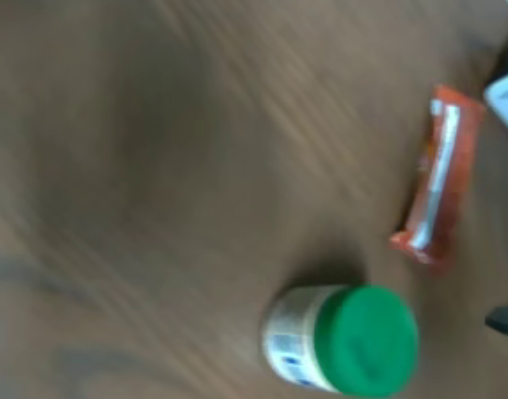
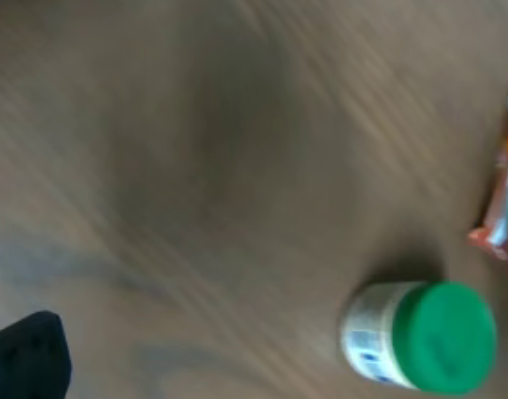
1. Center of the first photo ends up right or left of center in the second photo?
right
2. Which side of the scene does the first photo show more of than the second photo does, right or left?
right
